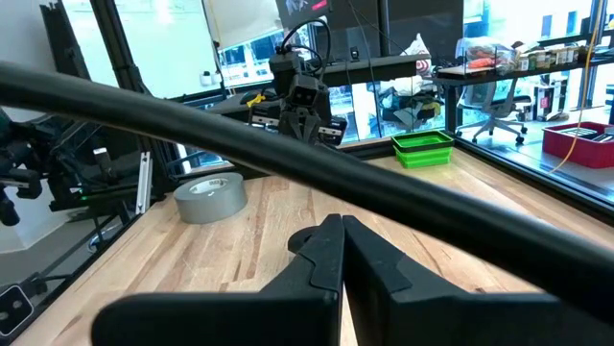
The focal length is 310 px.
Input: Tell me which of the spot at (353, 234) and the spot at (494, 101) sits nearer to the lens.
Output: the spot at (353, 234)
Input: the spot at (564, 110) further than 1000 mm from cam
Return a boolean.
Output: true
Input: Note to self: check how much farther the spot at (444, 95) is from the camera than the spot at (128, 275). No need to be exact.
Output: roughly 2237 mm
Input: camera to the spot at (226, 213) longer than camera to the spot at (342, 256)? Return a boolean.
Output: true
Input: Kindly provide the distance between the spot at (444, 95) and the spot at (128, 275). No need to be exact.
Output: roughly 2773 mm
